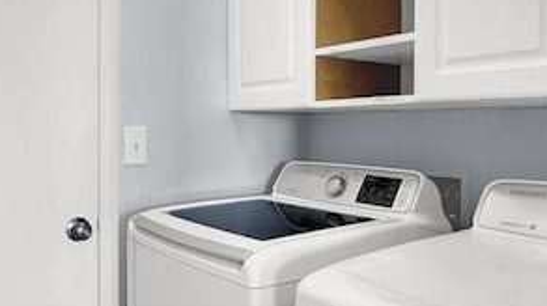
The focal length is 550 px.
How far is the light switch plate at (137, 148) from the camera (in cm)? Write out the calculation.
Edge pixels: (135, 125), (135, 166)
Actual span ≈ 13.5 cm
Apparent span = 166 - 125 = 41 px
Depth = focal length * actual span / apparent span = 550 * 13.5 / 41 = 181.1 cm
